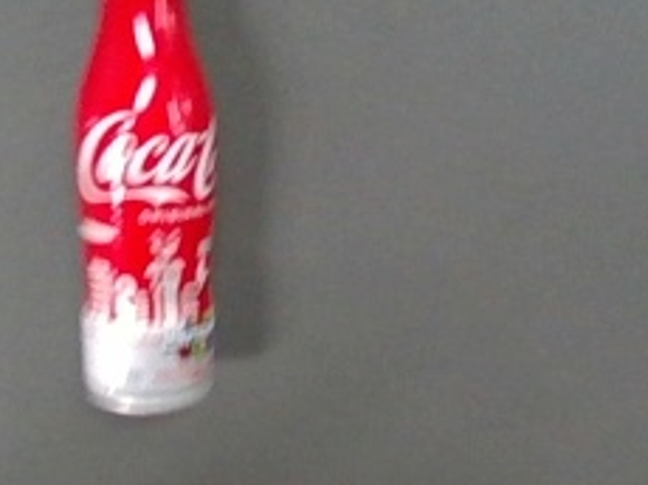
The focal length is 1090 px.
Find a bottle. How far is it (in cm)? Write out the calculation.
Pixel: (145, 133)
Edge pixels: (77, 156), (215, 156)
Span in pixels = 215 − 77 = 138 px
Actual span ≈ 5.0 cm
Distance = focal length × actual span ÷ span in pixels = 1090 × 5.0 ÷ 138 = 39.5 cm
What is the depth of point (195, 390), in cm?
43.5
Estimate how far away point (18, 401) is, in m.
0.468
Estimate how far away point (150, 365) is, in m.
0.418
